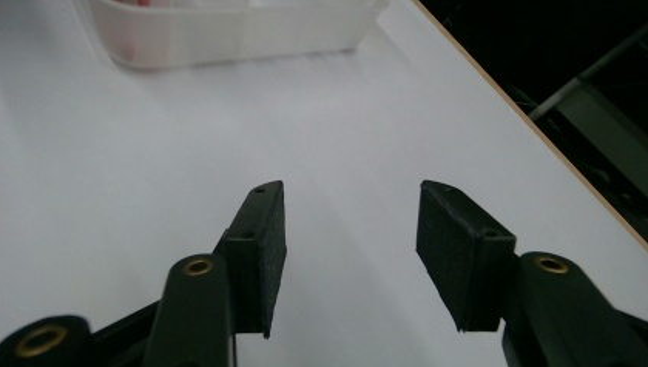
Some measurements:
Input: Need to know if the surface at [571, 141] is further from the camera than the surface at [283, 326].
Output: yes
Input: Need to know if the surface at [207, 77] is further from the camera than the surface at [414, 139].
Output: no
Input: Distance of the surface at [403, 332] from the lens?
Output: 19.1 centimetres
